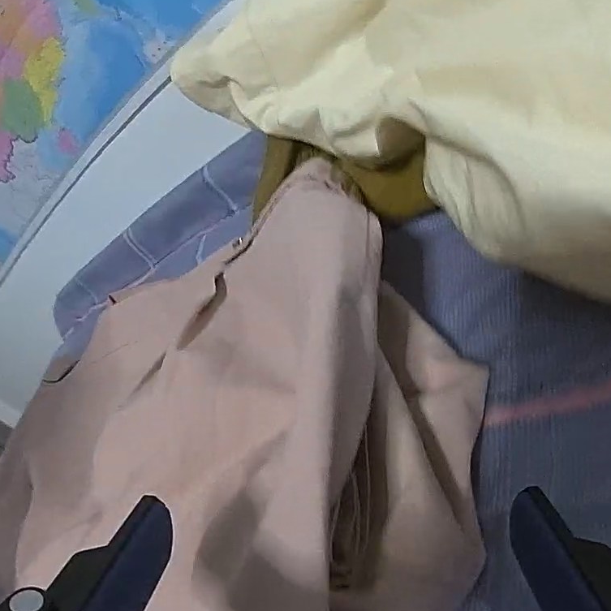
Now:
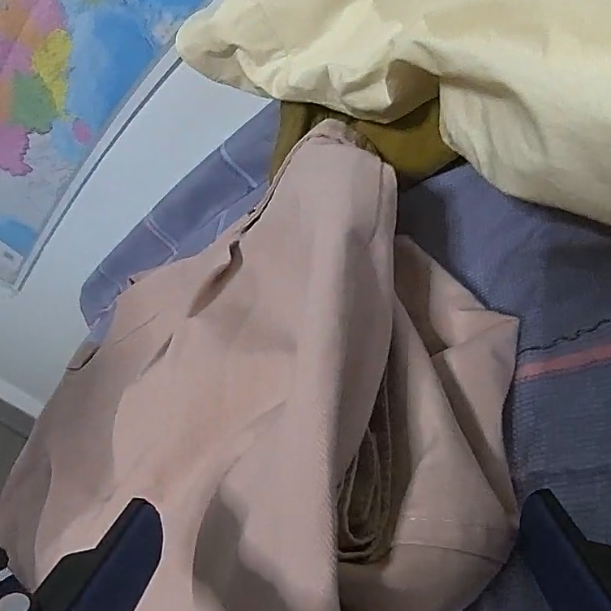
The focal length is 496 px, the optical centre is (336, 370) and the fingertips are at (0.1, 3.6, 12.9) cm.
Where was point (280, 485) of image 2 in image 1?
[273, 515]
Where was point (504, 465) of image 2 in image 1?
[471, 504]
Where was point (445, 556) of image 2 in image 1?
[419, 583]
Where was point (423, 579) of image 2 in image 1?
[399, 602]
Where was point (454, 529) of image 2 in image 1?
[427, 559]
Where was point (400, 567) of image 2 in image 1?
[378, 592]
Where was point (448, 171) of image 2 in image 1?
[427, 217]
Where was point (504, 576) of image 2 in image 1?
[469, 603]
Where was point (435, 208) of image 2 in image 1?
[413, 254]
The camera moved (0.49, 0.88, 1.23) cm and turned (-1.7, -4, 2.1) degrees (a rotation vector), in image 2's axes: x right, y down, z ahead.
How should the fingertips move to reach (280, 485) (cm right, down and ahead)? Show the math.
In image 1: (273, 515)
Lens distortion: too large to triangulate
Estimated depth ~ 11.9 cm
Right of the camera = (x - centre x) * depth / focal length = (280 - 336) * 11.9 / 496 = -1.3 cm
Down from the camera = (y - centre y) * depth / focal length = (485 - 370) * 11.9 / 496 = 2.8 cm
From the fingertips = (right, down, depth) - fingertips = (-1.3, 2.8, 11.9) - (0.1, 3.6, 12.9) = (-1.4, -0.8, -1.0) cm
Between the fingers? maybe
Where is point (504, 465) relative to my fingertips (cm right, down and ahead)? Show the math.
In image 1: (471, 504)
Lens distortion: too large to triangulate
Estimated depth ~ 13.4 cm
Right of the camera ~ 4.8 cm
Down from the camera ~ 2.7 cm
From the fingertips = (right, down, depth) - fingertips = (4.8, 2.7, 13.4) - (0.1, 3.6, 12.9) = (4.7, -0.9, 0.5) cm
Between the fingers? maybe
